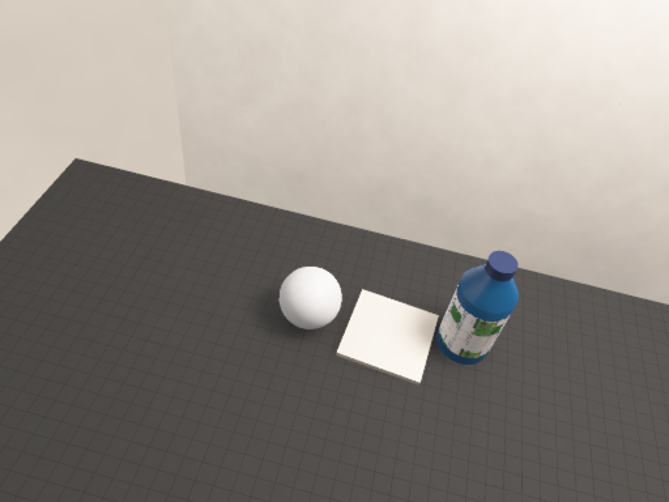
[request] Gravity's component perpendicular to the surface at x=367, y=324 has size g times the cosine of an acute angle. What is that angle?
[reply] 0°.
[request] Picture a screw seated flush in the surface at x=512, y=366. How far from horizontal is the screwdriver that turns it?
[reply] 90°.
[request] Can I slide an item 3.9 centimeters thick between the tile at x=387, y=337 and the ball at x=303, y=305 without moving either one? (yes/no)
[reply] No.
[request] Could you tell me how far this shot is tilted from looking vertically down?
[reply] 42°.
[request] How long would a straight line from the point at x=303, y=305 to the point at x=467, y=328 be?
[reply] 17.8 centimeters.
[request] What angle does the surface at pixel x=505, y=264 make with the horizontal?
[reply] 1°.
